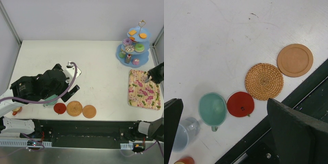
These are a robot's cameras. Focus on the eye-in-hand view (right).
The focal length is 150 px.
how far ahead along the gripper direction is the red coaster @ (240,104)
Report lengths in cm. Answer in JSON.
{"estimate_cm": 15.9}
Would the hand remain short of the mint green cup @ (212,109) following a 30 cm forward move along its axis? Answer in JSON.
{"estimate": false}
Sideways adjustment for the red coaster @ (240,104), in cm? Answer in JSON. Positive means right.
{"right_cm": 4.8}
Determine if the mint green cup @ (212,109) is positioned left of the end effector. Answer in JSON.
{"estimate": true}
